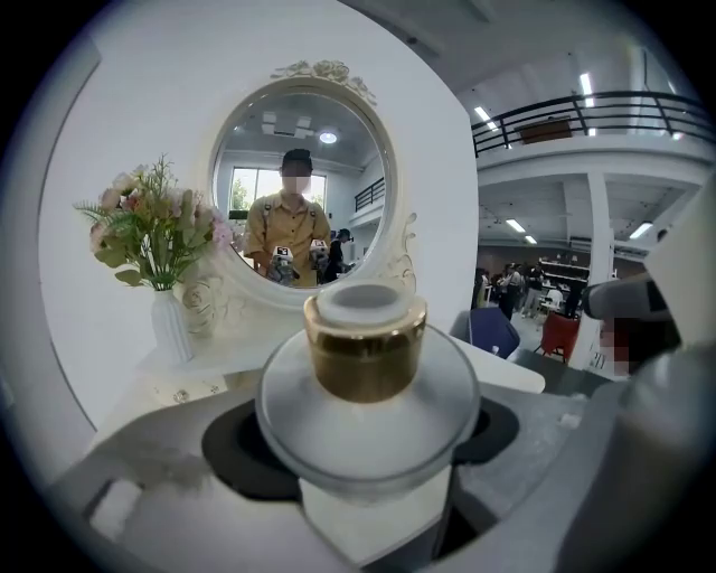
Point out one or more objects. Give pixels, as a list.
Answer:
- small container (364, 368)

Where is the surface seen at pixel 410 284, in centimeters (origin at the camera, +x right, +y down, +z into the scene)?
(15.4, -1.3, 51.0)

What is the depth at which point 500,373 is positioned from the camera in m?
0.343

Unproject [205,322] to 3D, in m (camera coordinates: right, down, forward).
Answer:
(-0.335, 0.073, 0.287)

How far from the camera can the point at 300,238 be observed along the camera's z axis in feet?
1.255

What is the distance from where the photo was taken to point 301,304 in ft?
1.237

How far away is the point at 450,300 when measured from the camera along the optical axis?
2.314 ft

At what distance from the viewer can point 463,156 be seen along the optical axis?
0.632m

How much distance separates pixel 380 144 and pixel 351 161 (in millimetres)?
113

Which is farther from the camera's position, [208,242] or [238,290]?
[238,290]

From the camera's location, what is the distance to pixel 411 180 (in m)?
0.456

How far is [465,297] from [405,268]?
1.768 feet

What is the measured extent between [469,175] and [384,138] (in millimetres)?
581

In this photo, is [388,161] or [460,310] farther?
[460,310]

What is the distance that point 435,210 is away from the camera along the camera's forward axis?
544 mm

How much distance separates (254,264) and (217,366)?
0.219 metres

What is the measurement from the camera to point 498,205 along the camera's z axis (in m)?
2.614
